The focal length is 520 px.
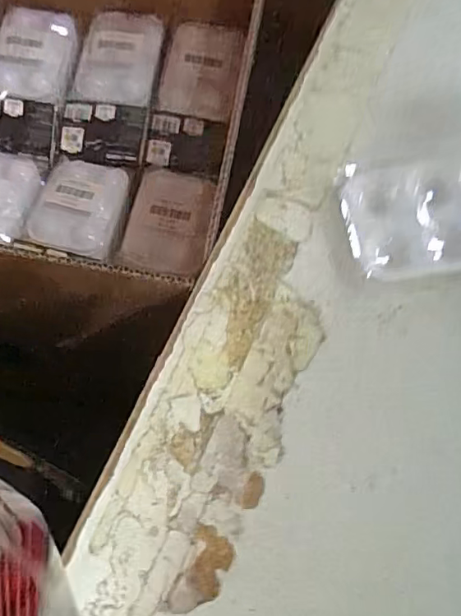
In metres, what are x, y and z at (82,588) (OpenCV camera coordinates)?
(-0.089, 0.169, 0.283)

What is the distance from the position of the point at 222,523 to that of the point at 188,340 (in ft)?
0.403

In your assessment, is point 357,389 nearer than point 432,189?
Yes

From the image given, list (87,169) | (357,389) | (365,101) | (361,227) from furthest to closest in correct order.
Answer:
1. (87,169)
2. (365,101)
3. (361,227)
4. (357,389)

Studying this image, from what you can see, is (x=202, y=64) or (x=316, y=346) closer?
(x=316, y=346)

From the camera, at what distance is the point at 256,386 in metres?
0.347

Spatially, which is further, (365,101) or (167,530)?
(365,101)

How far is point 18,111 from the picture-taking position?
2.110 feet

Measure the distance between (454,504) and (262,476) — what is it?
0.123 m

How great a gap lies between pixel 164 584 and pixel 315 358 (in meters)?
0.176

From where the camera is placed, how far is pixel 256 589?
296 millimetres

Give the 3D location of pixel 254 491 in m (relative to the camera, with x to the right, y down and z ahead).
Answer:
(0.015, 0.118, 0.319)

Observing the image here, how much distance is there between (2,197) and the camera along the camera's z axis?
0.590 m

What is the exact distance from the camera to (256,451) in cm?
33.0

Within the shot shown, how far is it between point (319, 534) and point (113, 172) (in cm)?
45.8

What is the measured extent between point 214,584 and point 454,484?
0.166 m

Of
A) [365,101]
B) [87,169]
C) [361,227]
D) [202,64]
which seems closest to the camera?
[361,227]

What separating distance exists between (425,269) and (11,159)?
46.3 cm

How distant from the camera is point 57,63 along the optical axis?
653mm

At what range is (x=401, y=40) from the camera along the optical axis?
18.33 inches

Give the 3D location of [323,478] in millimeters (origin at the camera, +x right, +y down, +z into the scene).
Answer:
(59, 111, 328)

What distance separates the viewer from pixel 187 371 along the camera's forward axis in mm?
347

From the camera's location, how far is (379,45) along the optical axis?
465 millimetres
